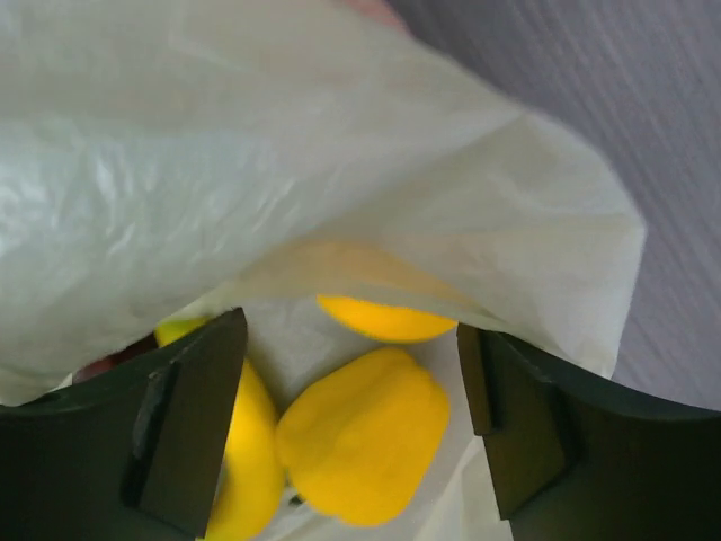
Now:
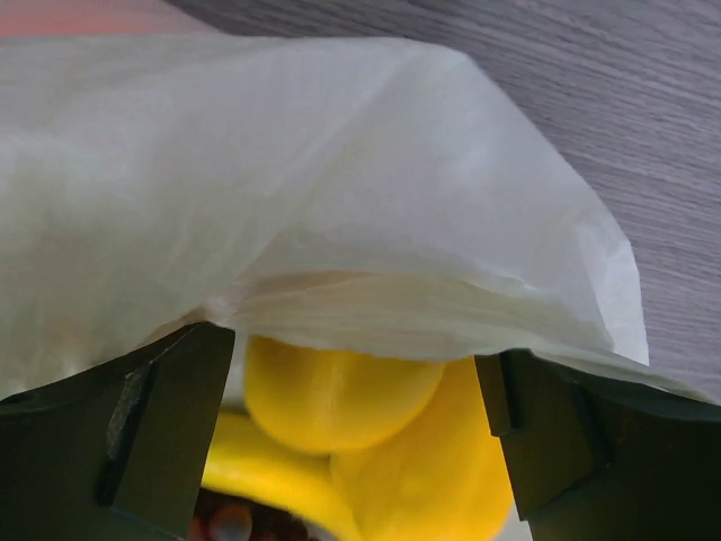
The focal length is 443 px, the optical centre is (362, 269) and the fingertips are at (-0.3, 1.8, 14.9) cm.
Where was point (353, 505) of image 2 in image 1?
[291, 455]
